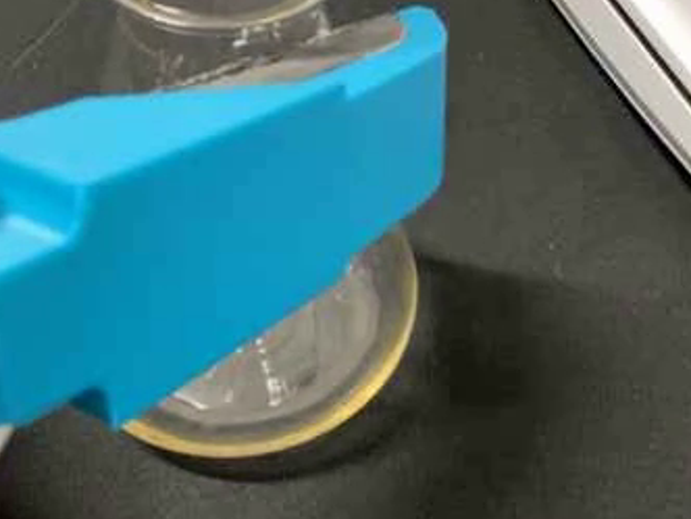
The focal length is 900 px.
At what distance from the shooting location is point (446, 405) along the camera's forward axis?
206mm

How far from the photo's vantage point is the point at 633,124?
267mm

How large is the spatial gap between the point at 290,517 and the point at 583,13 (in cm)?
18.3

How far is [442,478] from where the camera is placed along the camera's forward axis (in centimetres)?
19.5

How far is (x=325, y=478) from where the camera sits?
0.640 feet

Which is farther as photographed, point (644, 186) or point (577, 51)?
point (577, 51)

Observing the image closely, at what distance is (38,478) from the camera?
7.64 inches

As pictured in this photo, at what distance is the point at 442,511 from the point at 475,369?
3.5cm

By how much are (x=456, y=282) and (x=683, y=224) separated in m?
0.068

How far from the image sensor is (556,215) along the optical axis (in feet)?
0.796

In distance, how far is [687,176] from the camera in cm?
25.4

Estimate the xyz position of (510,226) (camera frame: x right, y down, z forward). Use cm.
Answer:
(4.4, -0.9, 23.9)

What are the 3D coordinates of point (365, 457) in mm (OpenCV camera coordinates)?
(5, 42, 198)

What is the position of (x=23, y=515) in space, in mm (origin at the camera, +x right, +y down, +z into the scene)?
(-61, 49, 190)

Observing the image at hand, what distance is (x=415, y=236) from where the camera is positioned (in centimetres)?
23.6

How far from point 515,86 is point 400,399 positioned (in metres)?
0.119

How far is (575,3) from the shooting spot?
286mm

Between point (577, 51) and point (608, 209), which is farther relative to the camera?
point (577, 51)

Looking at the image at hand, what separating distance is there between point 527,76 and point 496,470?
0.446 feet

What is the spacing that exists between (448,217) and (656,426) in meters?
0.075

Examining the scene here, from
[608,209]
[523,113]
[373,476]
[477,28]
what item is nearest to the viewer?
[373,476]

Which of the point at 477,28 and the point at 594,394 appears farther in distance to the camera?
the point at 477,28

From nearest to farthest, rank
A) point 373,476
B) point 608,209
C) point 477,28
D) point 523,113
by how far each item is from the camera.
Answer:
point 373,476 → point 608,209 → point 523,113 → point 477,28
